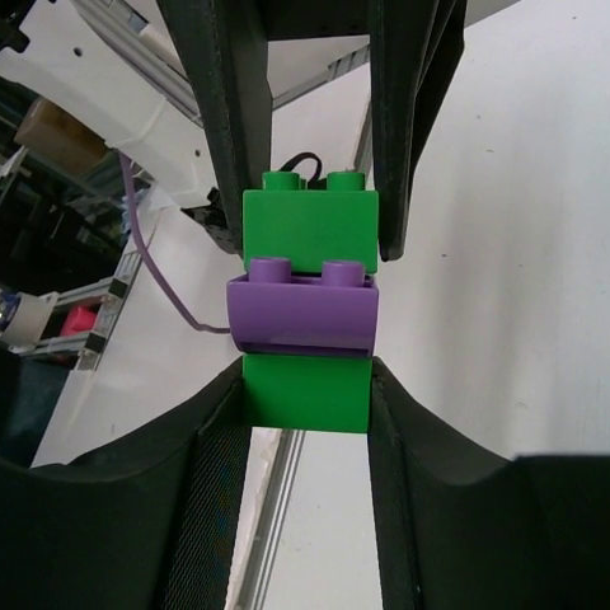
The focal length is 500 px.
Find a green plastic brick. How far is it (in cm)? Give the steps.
Location: (299, 393)
Edge pixels: (245, 390), (368, 396)
Apparent size = √((368 − 245)² + (396 − 390)²) = 123 px
Physical size ≈ 3.0 cm
Depth = focal length × physical size ÷ apparent size = 500 × 3.0 ÷ 123 = 12.2 cm
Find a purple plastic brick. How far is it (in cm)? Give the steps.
Location: (282, 311)
Edge pixels: (227, 303), (377, 311)
Apparent size = √((377 − 227)² + (311 − 303)²) = 150 px
Physical size ≈ 3.1 cm
Depth = focal length × physical size ÷ apparent size = 500 × 3.1 ÷ 150 = 10.3 cm
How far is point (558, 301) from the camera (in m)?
0.364
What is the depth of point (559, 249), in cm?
38.1
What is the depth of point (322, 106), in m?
0.713
